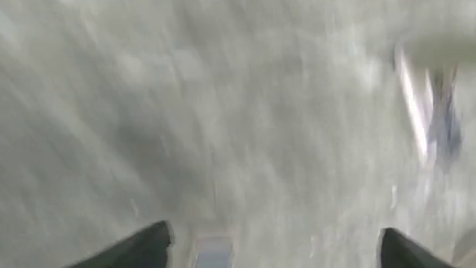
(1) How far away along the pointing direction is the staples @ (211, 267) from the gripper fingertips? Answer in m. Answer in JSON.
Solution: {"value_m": 0.070}
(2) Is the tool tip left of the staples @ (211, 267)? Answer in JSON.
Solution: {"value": false}
